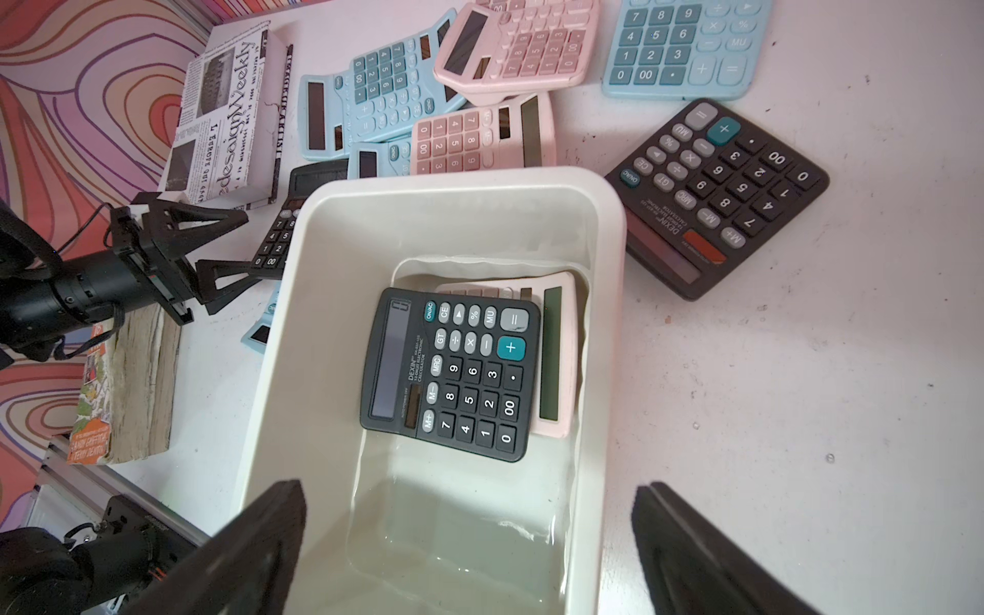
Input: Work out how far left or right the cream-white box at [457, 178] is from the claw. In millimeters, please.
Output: left: 12
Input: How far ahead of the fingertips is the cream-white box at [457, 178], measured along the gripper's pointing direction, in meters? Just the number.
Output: 0.155
